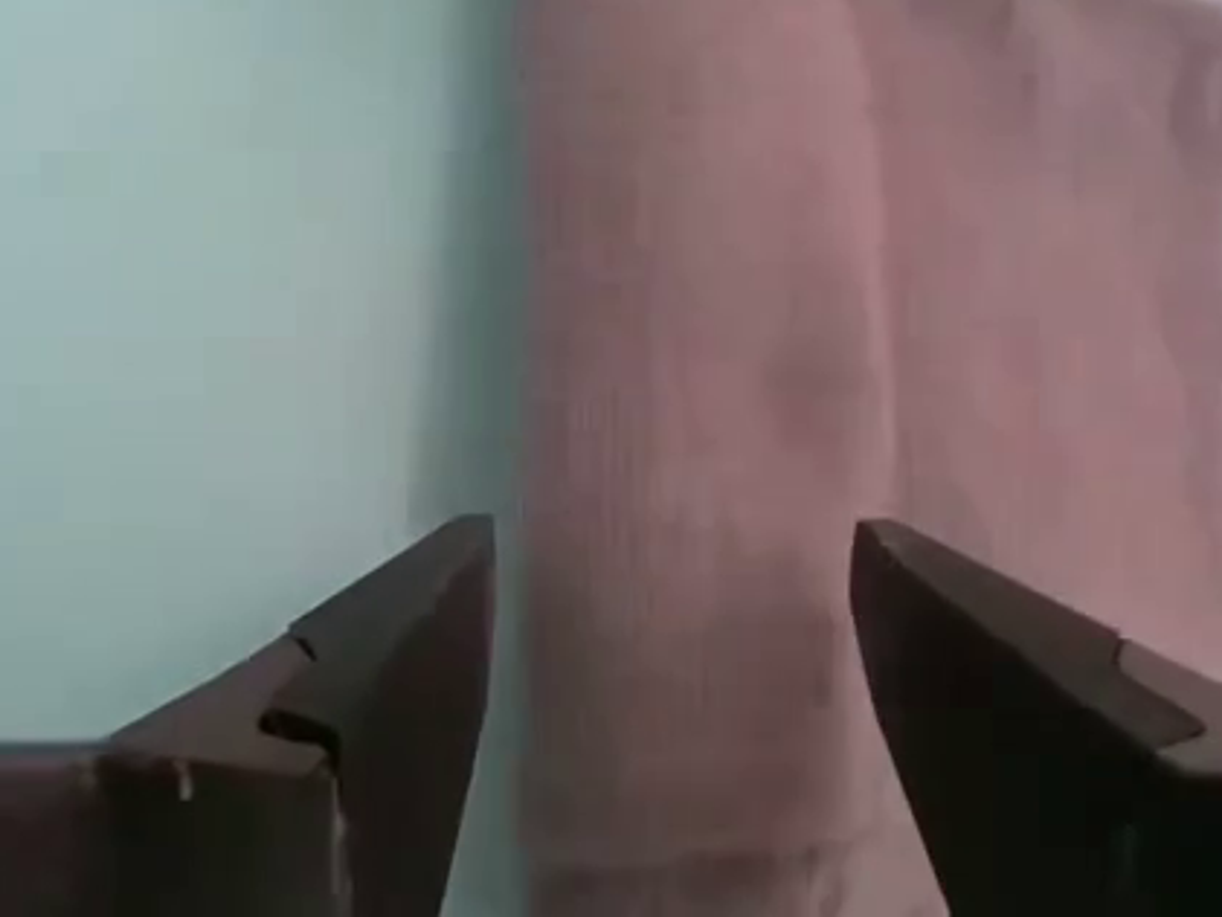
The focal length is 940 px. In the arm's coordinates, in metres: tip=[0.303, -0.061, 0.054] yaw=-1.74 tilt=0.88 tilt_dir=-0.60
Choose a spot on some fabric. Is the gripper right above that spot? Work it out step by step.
Fabric: at (886, 120)
Where the gripper would land: (609, 583)
Gap right in the picture ≈ 0.048 m
Gap up in the picture ≈ 0.082 m
Picture right, in the arm's axes = (cos(yaw), sin(yaw)) = (cos(-1.74), sin(-1.74)) = (-0.168, -0.986)
Picture up, in the arm's axes = (-sin(yaw), cos(yaw)) = (0.986, -0.168)
Move = gap right × picture right + gap up × picture up = 0.048 × (-0.168, -0.986) + 0.082 × (0.986, -0.168) = (0.073, -0.061) m
Target = tip + move = (0.303, -0.061) + (0.073, -0.061) = (0.376, -0.122) m
Length of the move = √(0.073² + (-0.061)²) = 0.095 m
Lined up (within 0.02 m)? 0.095 ≥ 0.02, so no
